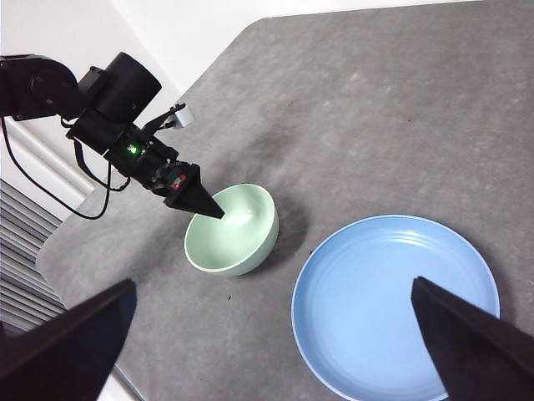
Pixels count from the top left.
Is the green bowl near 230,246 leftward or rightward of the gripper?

left

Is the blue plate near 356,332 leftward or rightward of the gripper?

right

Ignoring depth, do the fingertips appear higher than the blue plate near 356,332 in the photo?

yes

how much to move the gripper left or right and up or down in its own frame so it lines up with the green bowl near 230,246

left: 6.1cm and down: 18.1cm

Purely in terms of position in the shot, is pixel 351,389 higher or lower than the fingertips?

lower

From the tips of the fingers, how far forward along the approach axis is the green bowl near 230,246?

roughly 36.6cm

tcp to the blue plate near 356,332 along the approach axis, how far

roughly 20.5cm

